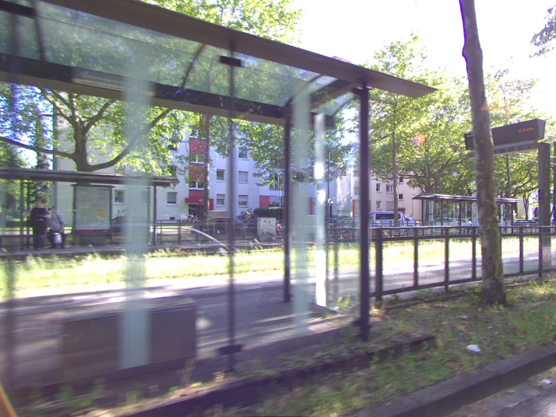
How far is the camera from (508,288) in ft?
17.8

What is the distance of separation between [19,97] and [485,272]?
534cm

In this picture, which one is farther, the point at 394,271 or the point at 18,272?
the point at 18,272

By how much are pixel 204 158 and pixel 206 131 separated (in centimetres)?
111

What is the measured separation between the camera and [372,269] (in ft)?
14.1

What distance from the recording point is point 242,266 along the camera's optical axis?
28.5 feet

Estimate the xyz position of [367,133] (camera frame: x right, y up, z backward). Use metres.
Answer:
(0.83, 0.67, -3.21)

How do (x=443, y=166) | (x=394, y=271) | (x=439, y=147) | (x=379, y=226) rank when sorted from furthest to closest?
(x=443, y=166) > (x=439, y=147) > (x=394, y=271) > (x=379, y=226)

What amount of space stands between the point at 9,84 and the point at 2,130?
0.80 ft

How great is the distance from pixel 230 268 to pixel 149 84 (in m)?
6.73

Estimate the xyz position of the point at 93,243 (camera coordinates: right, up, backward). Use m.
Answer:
(-6.65, -1.21, -12.33)

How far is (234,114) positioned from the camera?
103 inches

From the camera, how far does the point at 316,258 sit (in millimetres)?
3898

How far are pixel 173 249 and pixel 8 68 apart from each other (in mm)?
9909

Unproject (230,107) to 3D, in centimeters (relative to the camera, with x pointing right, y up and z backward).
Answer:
(-35, 72, -254)

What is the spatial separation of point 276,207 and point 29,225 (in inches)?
1112

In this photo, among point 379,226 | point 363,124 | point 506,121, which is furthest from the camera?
point 506,121

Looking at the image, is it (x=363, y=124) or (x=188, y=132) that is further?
(x=188, y=132)

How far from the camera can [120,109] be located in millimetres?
2202

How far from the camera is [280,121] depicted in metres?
4.76

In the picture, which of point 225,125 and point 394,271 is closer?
point 225,125

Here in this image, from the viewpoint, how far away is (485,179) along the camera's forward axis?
15.5 feet

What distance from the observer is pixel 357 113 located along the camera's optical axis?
10.6 feet
